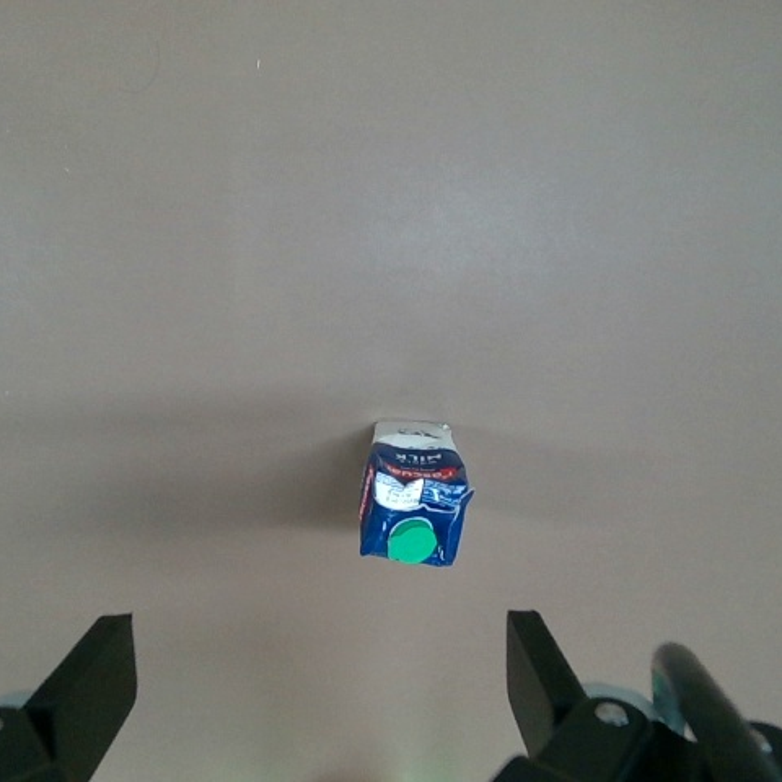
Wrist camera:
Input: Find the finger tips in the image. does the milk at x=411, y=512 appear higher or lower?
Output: Higher.
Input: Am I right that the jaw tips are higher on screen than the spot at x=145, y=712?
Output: Yes.
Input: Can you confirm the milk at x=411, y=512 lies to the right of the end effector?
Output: Yes.
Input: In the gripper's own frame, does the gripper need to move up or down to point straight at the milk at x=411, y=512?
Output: Down.
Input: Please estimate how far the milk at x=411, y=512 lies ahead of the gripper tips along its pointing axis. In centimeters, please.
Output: 26.0 centimeters.
